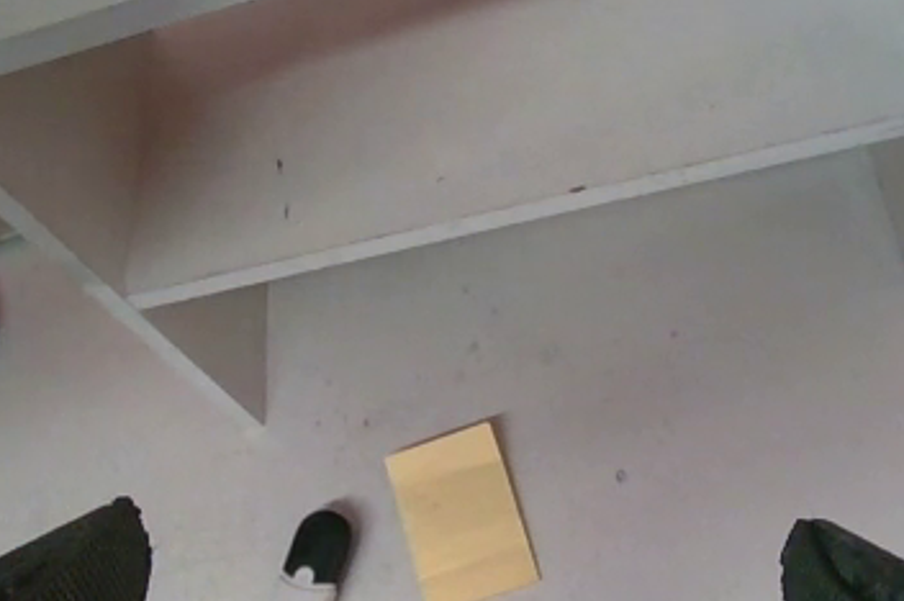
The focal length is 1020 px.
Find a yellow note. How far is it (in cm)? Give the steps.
Position in the image: (453, 484)
Opposite edges: (436, 440), (485, 597)
Apparent span = √((485 - 436)² + (597 - 440)²) = 164 px
Real span ≈ 7.5 cm
Depth = focal length × real span / apparent span = 1020 × 7.5 / 164 = 46.6 cm
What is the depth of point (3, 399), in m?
0.563
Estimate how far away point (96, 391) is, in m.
0.547
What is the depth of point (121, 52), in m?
0.430
